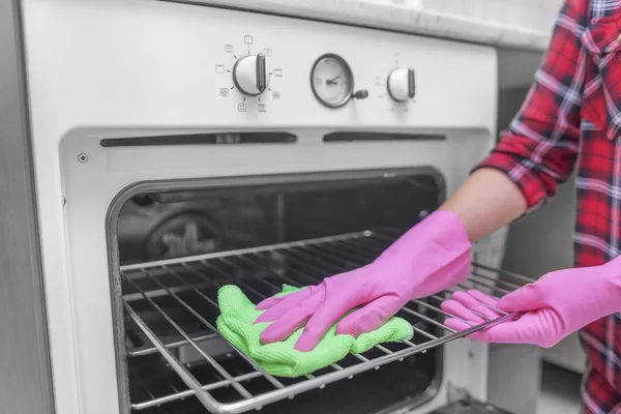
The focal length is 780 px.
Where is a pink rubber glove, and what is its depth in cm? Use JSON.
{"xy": [375, 286], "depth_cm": 86.4}
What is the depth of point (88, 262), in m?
0.812
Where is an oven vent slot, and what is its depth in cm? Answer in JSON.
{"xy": [205, 139], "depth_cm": 89.8}
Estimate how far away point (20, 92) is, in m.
0.739
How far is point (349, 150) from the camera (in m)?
0.991
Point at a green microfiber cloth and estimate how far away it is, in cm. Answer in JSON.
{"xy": [285, 351], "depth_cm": 74.2}
